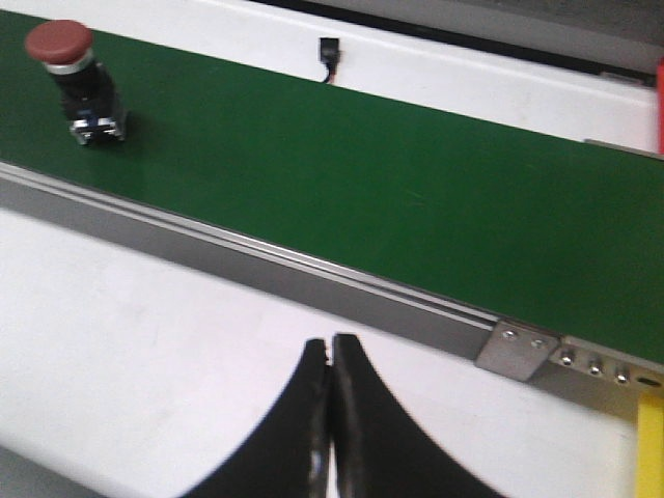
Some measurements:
The small black connector @ (x=329, y=53) is how far from the belt @ (x=415, y=187)? around 22.8 cm
Of the worktop @ (x=136, y=343) and the small black connector @ (x=329, y=53), which has the smaller depth? the worktop
If I drew a straight line from the red button @ (x=78, y=84) to point (x=578, y=142), how long would it be? around 32.9 cm
From the camera's point of view, is the rail @ (x=271, y=265) more than 50 cm away? Write 1 for yes and 0 for no. 0
From the camera's point of view, is the red button @ (x=78, y=84) more than 20 cm away? Write 1 for yes and 0 for no. 1
If you stretched a string from the rail @ (x=271, y=265) straight to the worktop @ (x=136, y=343), how long would it be? around 11.2 cm
Can you tell me which is farther away, point (x=459, y=70) or the belt @ (x=415, y=187)? point (x=459, y=70)
I need the actual distance from point (x=71, y=67) to point (x=624, y=174), not the on-screen one. around 35.4 cm
